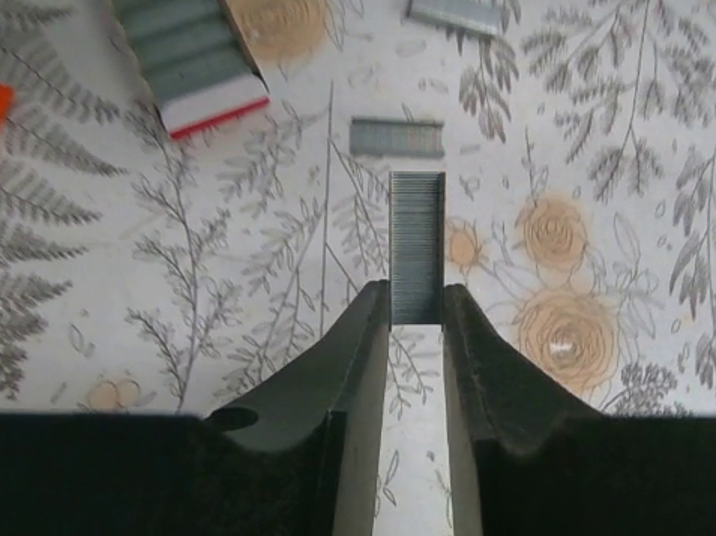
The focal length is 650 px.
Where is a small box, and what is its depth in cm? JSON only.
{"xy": [195, 65], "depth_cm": 24.2}
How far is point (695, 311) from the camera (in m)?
0.259
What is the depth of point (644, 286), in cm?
25.7
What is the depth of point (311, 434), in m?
0.063
